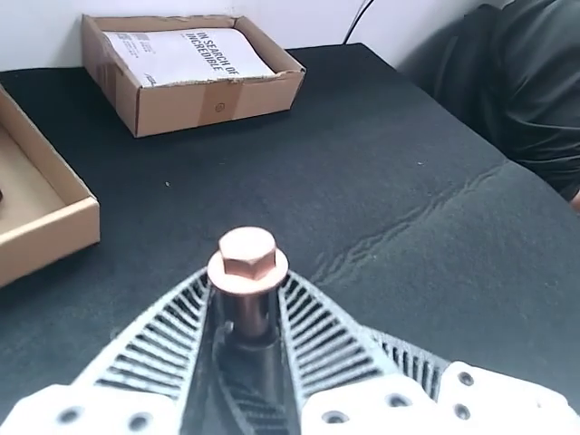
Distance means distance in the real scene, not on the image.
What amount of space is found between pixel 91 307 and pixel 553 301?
1.236 ft

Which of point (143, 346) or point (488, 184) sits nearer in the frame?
point (143, 346)

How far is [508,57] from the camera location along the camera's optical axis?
0.718 m

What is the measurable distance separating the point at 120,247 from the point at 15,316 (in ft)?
0.236

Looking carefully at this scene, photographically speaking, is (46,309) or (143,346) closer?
(143,346)

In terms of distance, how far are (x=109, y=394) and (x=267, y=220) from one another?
0.264 m

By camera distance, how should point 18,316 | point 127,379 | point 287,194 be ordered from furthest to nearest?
point 287,194, point 18,316, point 127,379

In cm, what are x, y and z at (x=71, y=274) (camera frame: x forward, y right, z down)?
(26.3, -13.4, 3.9)

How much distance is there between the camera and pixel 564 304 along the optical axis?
369 millimetres

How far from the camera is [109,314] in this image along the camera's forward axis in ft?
0.828

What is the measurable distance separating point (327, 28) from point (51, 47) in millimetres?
361

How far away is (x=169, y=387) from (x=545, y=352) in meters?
0.347

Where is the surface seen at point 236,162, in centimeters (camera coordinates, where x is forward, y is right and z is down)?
(37.0, -4.1, -4.5)

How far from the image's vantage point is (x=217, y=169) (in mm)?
357

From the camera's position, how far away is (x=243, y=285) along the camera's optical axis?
0.362 feet

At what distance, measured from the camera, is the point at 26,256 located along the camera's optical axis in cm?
24.7

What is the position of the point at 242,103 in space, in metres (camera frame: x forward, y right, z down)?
(0.405, -0.039, -0.107)

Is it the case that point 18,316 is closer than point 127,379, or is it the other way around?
point 127,379

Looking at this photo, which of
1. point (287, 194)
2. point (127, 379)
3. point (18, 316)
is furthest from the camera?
point (287, 194)

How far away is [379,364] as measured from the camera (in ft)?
0.283

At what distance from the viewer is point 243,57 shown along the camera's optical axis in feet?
1.438

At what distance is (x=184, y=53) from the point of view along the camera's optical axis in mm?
411

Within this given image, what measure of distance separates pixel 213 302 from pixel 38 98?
32.9 cm
